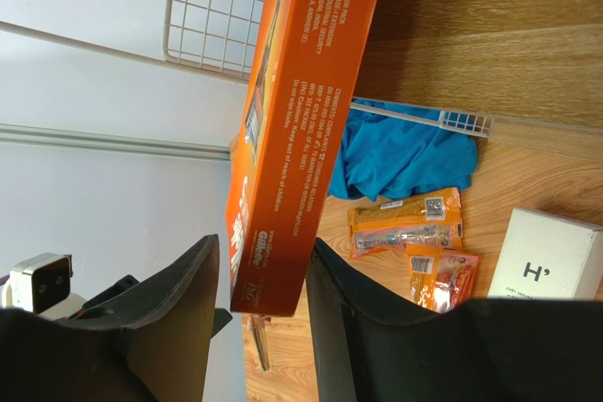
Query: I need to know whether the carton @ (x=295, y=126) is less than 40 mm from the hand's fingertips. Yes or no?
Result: No.
